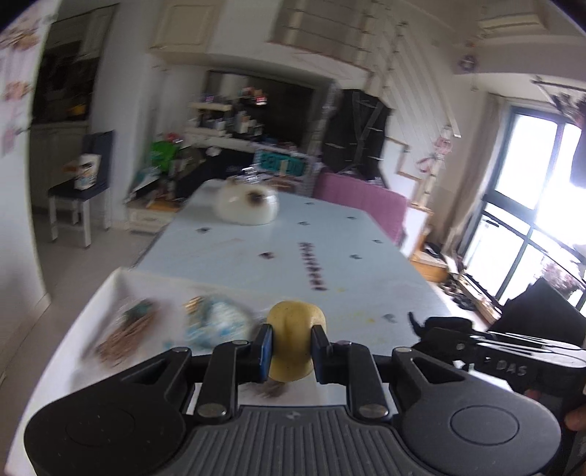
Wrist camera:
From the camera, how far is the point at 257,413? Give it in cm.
Around 5.7 cm.
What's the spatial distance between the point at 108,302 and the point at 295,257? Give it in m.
About 0.417 m.
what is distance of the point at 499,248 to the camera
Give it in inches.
I'd estimate 86.2 in.
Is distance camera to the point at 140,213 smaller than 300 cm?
Yes
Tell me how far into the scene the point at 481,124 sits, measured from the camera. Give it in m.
It's 2.185 m away.
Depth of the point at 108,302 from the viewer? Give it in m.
Its depth is about 0.312 m.
